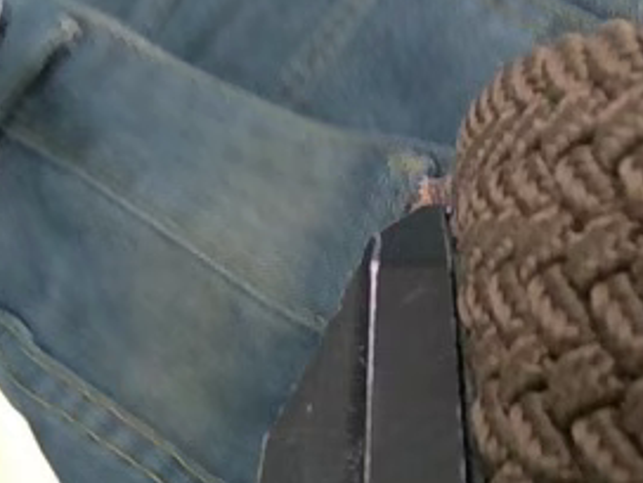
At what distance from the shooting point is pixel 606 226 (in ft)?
0.19

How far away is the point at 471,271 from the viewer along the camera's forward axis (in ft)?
0.23

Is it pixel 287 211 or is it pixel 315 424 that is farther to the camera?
pixel 287 211

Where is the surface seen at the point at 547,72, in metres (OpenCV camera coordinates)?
(0.018, -0.013, 0.070)

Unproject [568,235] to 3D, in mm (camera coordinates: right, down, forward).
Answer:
(17, 0, 60)

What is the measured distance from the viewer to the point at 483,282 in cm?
6.6

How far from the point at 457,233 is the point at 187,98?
7.19 inches

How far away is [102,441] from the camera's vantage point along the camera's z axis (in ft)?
0.75

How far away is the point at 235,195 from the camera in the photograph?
22.6 cm

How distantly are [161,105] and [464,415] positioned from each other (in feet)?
0.65

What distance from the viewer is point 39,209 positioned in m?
0.26

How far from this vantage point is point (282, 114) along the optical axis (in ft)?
0.77

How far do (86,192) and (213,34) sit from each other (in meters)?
0.06

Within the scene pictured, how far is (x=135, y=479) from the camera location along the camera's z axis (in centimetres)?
22.1

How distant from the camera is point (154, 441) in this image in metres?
0.22

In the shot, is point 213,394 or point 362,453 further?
point 213,394

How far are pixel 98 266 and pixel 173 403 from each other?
44mm

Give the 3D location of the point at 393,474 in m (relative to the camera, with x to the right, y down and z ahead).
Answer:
(0.005, 0.015, 0.062)

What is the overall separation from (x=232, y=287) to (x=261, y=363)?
0.74 inches

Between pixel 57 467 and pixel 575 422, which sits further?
pixel 57 467

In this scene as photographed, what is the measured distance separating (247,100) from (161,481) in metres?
0.10
